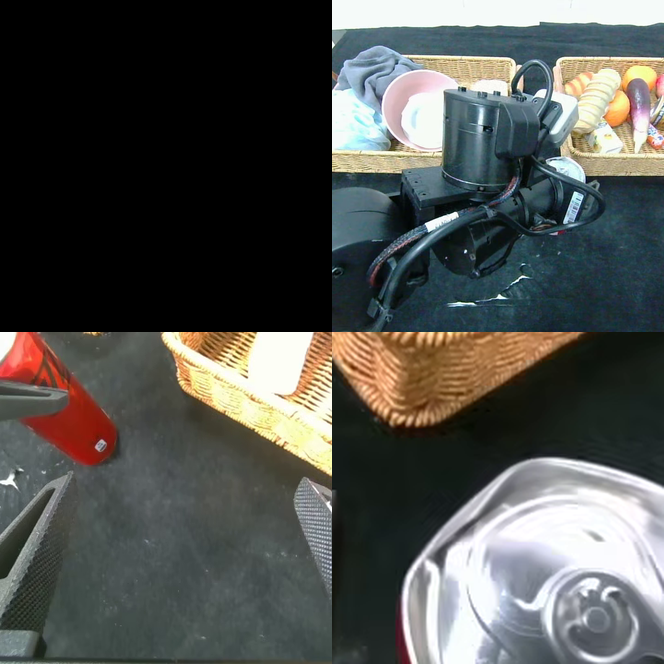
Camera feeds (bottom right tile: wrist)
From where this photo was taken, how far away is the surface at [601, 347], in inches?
11.2in
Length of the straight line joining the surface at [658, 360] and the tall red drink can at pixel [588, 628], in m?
0.244m
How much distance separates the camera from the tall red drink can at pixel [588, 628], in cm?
7.6cm
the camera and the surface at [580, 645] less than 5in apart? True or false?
true
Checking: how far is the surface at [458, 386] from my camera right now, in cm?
23.4cm
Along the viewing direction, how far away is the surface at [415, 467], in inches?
9.3in
